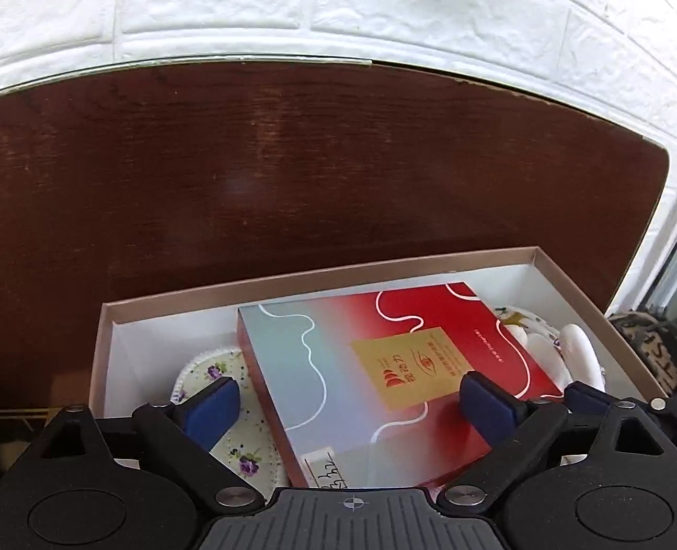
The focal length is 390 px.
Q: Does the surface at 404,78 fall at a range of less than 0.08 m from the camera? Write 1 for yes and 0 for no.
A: 0
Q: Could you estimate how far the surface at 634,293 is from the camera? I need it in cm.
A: 53 cm
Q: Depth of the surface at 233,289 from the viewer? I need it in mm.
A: 207 mm
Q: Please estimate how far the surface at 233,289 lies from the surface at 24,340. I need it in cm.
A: 15 cm
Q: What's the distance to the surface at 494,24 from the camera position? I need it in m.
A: 0.21 m
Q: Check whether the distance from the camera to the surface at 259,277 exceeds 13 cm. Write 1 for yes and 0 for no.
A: 1
